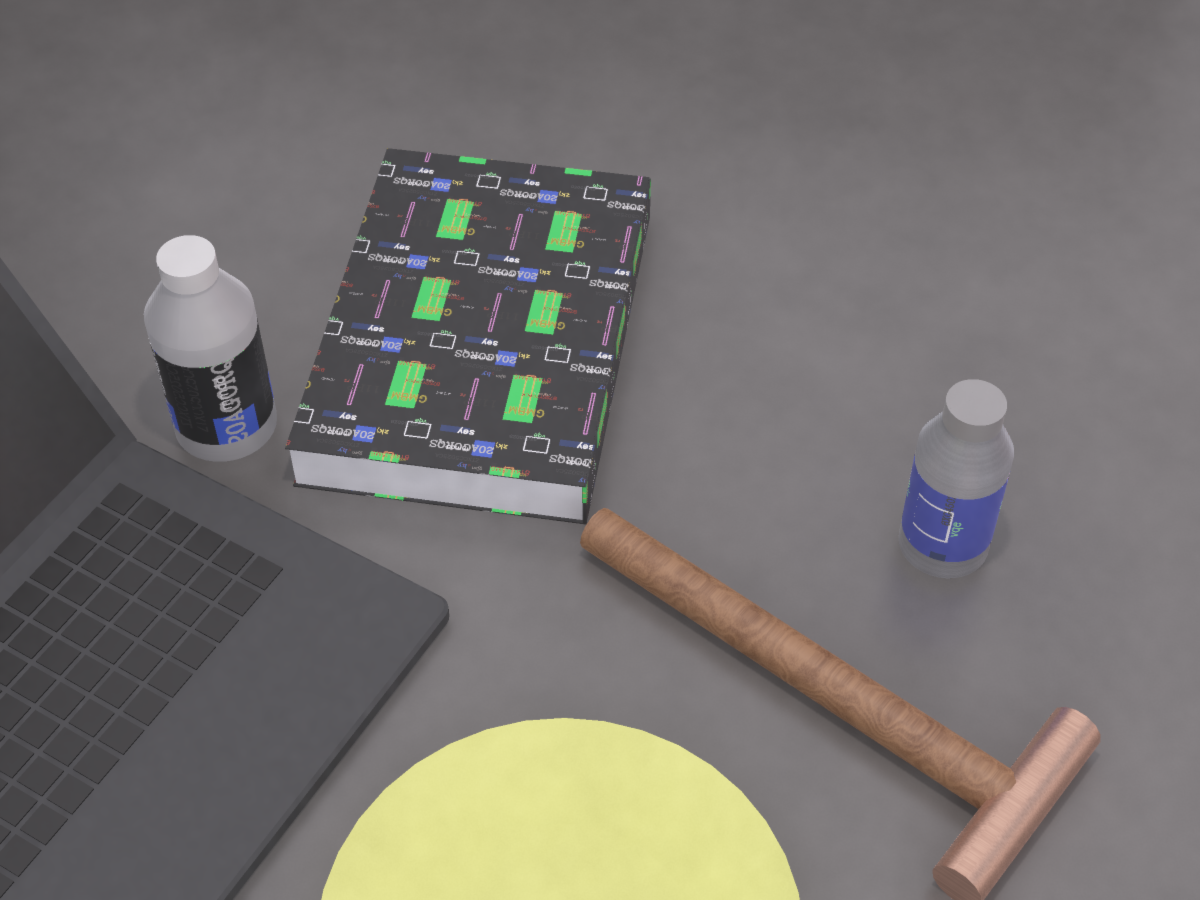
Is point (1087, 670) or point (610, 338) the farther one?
point (610, 338)

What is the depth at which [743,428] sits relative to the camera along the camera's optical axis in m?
1.084

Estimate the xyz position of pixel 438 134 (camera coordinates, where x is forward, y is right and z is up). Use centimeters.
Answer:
(123.8, -10.5, 20.4)

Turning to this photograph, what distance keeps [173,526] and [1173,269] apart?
61.2 centimetres

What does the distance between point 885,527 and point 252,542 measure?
341mm

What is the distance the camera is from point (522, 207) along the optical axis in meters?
1.147

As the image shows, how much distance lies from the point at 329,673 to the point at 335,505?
0.117 metres

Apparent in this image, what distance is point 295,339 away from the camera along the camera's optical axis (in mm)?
1127

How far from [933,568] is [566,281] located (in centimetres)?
27.1

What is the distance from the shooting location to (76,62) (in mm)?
1284

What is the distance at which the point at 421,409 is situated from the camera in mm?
1049

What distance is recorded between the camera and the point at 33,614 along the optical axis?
0.991 m

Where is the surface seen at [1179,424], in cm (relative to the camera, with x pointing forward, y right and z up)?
(108.5, 32.9, 1.4)

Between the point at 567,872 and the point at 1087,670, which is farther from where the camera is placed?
the point at 1087,670

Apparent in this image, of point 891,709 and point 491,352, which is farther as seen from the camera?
point 491,352

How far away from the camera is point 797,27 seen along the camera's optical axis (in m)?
1.305

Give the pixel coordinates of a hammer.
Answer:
(871,709)

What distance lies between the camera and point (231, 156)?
122.6 centimetres
